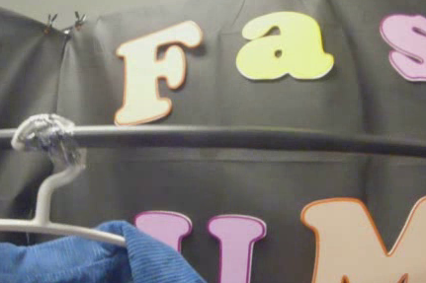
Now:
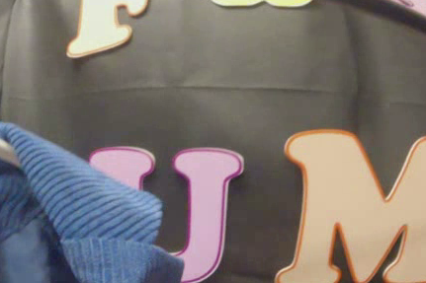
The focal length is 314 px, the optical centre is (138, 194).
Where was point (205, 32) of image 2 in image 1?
[235, 106]
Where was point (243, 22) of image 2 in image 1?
[269, 95]
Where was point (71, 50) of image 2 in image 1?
[118, 119]
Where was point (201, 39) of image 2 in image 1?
[232, 114]
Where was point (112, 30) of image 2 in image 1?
[154, 102]
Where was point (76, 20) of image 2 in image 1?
[121, 89]
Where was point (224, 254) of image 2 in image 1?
out of view
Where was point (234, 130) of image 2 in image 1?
[259, 197]
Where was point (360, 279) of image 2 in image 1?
out of view
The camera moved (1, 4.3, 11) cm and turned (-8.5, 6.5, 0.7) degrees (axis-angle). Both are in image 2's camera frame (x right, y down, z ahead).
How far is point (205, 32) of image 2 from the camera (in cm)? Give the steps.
Match in image 1: (235, 106)
Lens distortion: too large to triangulate
Estimated depth ≈ 55.2 cm
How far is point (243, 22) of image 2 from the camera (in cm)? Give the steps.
Match in image 1: (269, 95)
Lens distortion: too large to triangulate
Estimated depth ≈ 51.7 cm
